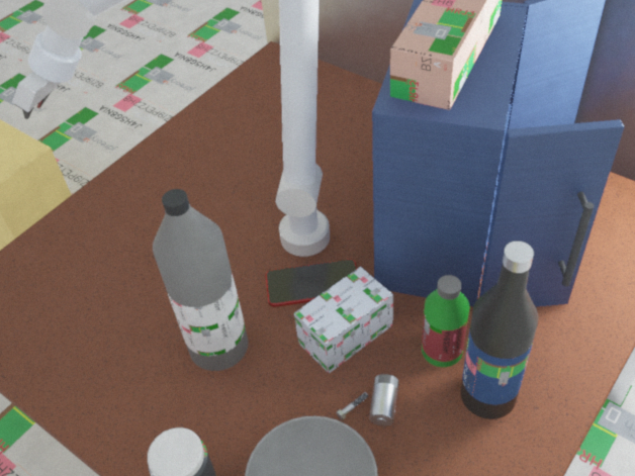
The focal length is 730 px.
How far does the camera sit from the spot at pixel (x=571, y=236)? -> 0.978 meters
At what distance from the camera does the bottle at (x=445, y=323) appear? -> 0.959 meters
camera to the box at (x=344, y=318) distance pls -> 1.011 meters
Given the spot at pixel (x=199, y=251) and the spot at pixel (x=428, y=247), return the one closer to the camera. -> the spot at pixel (x=199, y=251)
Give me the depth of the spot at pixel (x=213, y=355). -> 1.028 meters
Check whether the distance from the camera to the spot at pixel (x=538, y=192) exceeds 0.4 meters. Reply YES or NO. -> YES
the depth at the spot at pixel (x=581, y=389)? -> 1.000 meters
